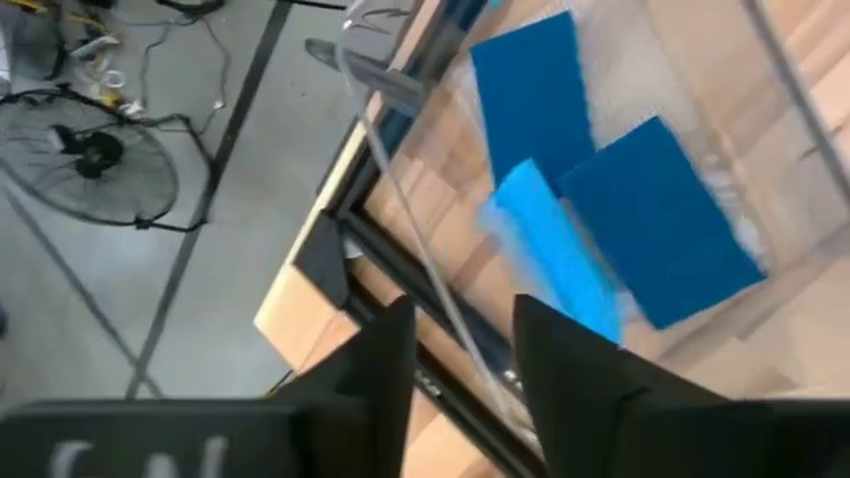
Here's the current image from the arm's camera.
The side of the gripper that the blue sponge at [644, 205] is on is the right.
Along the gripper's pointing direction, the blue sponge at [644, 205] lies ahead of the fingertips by 126 mm.
